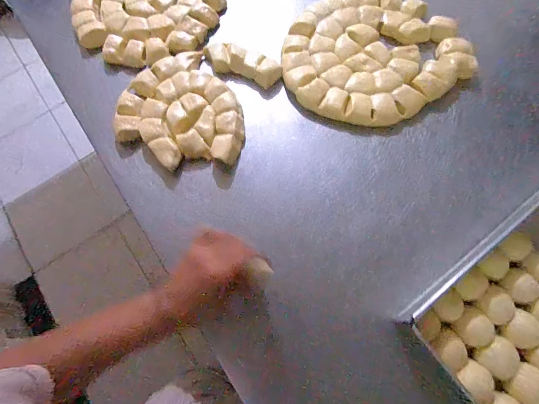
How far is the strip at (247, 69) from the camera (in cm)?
50.4
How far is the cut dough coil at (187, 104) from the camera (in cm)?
48.0
